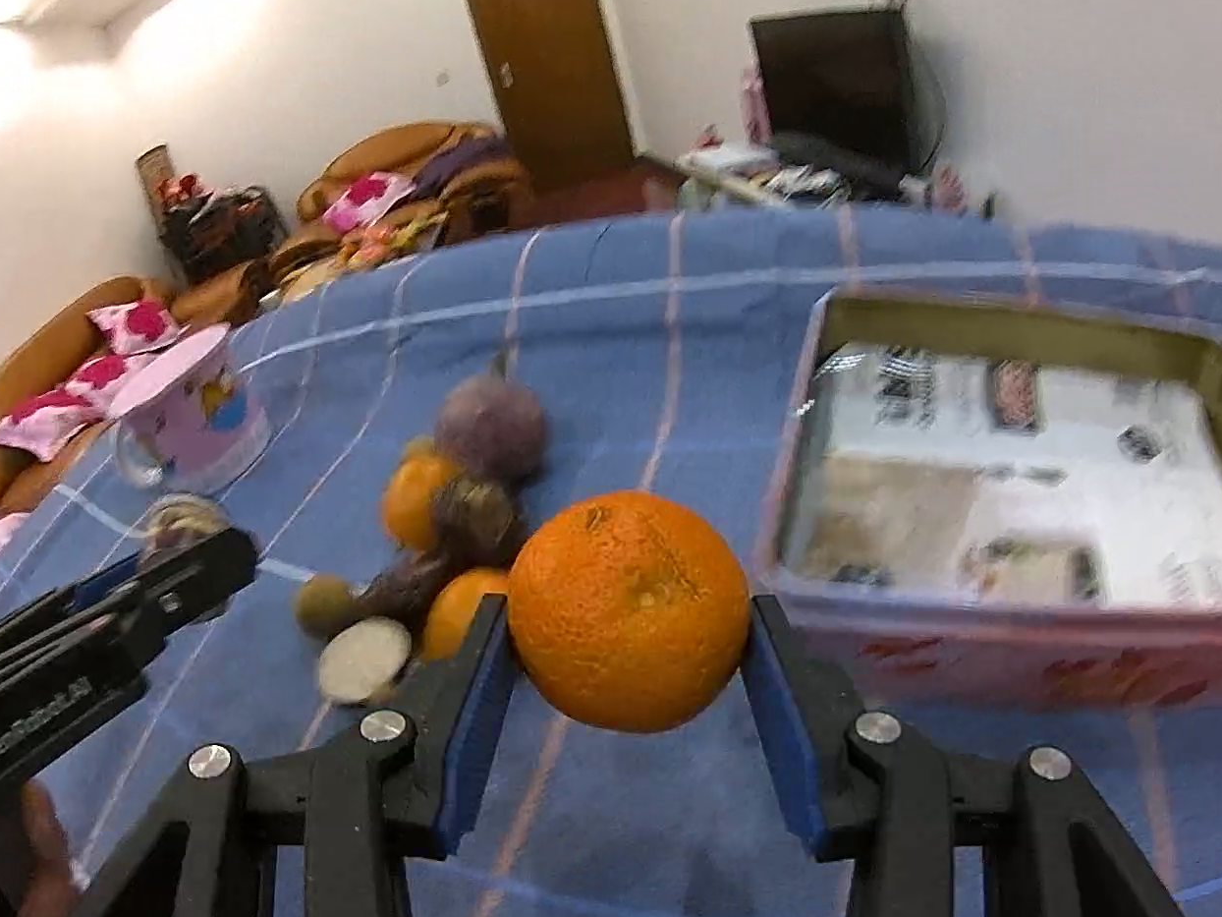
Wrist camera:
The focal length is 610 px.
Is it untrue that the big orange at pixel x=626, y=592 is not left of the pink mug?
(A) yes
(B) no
B
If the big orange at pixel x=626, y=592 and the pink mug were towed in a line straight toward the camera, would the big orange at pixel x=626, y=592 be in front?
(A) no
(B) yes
B
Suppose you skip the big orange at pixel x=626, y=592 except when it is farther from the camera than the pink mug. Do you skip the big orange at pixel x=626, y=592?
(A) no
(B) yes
B
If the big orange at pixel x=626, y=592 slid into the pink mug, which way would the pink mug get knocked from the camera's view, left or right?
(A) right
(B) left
B
